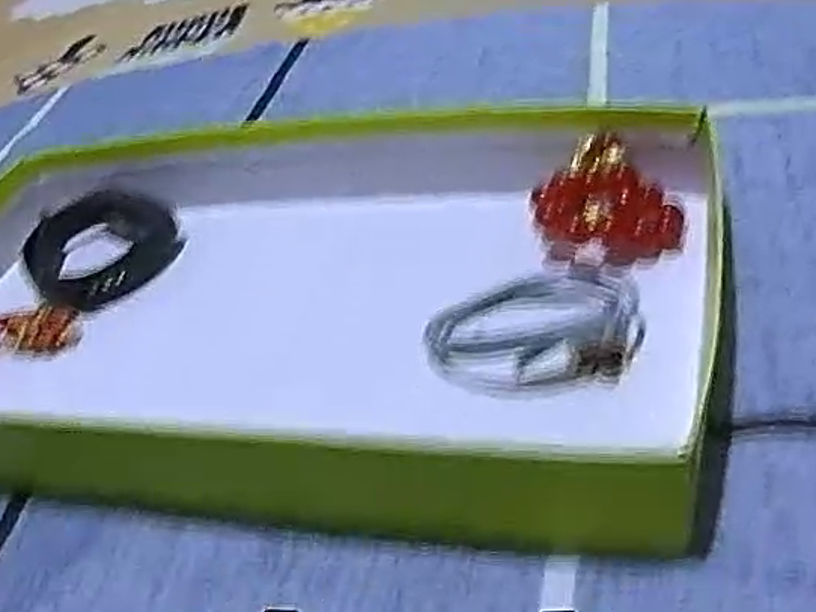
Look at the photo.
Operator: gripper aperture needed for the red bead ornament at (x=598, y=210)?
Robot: roughly 37 millimetres
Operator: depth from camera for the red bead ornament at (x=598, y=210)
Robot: roughly 271 millimetres
